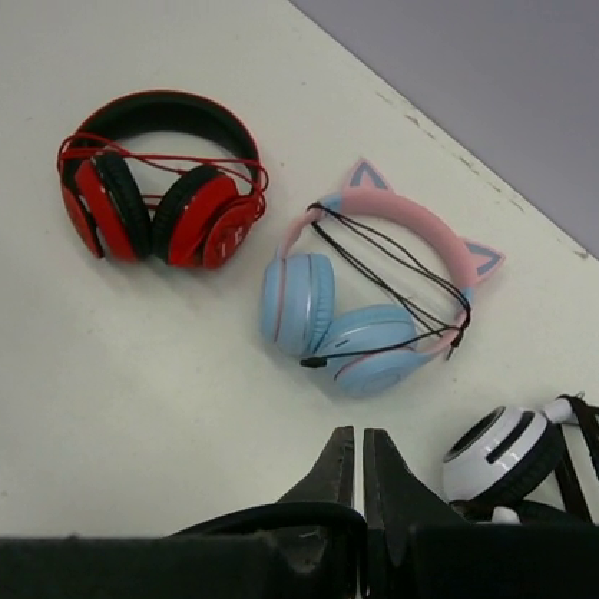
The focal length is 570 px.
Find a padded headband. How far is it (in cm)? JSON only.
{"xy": [148, 111], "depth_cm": 51.7}
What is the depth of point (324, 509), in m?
0.090
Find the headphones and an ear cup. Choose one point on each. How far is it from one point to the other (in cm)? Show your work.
Headphones: at (202, 221), depth ~ 43.6 cm
Ear cup: at (179, 194), depth ~ 43.1 cm
Gap in the image plane ~ 2.6 cm
Depth gap = 43.6 - 43.1 = 0.5 cm
Distance = sqrt(gap in the image plane**2 + depth gap**2) = sqrt(2.6**2 + 0.5**2) = 2.6 cm
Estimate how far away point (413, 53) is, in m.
0.568
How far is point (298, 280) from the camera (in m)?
0.432
